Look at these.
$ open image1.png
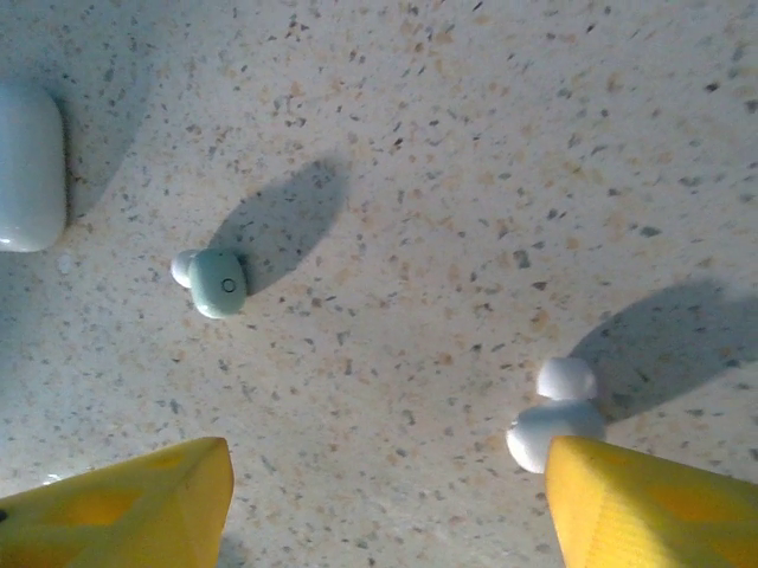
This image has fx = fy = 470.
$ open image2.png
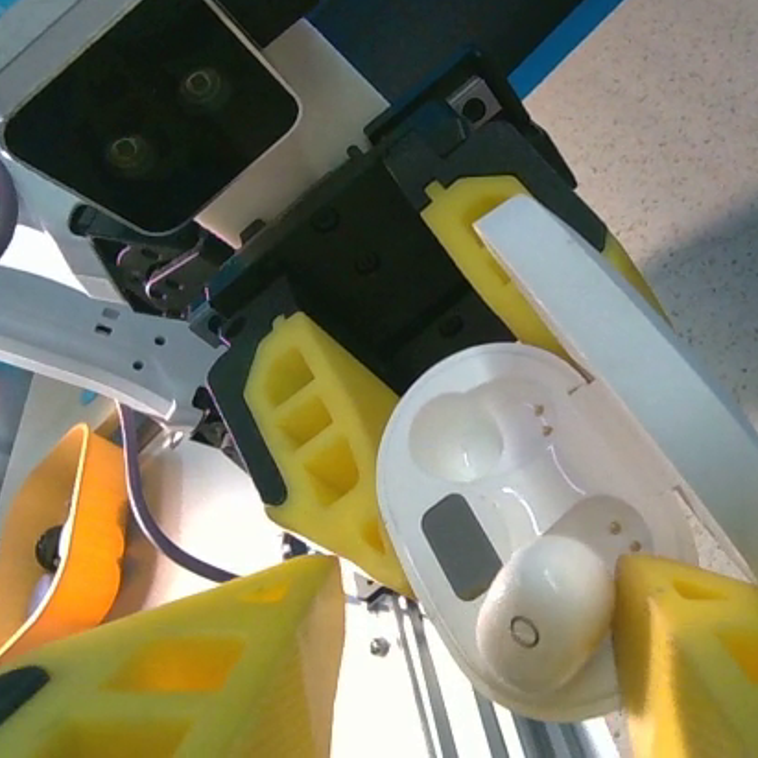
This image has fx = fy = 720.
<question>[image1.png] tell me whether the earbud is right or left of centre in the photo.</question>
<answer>Left</answer>
